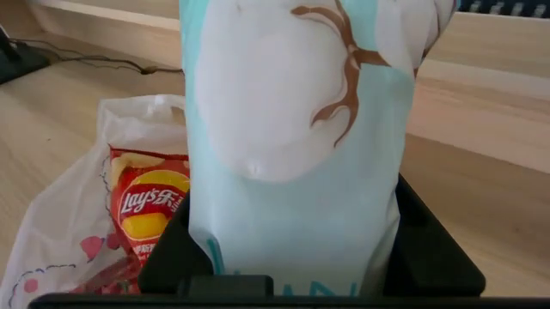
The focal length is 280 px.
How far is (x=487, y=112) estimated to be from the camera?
32.2cm

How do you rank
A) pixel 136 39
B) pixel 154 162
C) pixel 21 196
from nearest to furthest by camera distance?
pixel 154 162 < pixel 21 196 < pixel 136 39

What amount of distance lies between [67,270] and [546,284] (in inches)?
18.25

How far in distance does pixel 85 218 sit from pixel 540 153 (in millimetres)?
506

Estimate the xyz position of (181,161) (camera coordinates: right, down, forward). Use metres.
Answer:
(-0.100, 0.008, 0.301)

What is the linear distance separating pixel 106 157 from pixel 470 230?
42.2 cm

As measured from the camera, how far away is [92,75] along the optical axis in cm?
69.6

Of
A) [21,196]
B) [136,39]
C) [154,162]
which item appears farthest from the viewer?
[136,39]

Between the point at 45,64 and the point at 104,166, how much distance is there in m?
0.686

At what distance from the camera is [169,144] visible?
0.330 metres

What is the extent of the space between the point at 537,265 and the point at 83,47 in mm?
1125

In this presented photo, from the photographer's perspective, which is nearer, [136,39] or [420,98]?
[420,98]

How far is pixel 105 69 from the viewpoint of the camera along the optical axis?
0.718m

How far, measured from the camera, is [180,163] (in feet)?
0.967

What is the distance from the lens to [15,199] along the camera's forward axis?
0.404 meters

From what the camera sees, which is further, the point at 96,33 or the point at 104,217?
the point at 96,33

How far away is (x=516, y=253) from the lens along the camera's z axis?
0.985 ft

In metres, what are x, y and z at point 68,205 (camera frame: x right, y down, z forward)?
(-0.205, 0.051, 0.275)

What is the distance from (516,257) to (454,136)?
5.95 inches

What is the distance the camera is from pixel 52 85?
0.671m

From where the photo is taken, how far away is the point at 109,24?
0.750m

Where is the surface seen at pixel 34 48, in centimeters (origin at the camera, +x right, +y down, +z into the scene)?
(-74.7, -33.1, 86.0)

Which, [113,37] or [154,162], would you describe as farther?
[113,37]
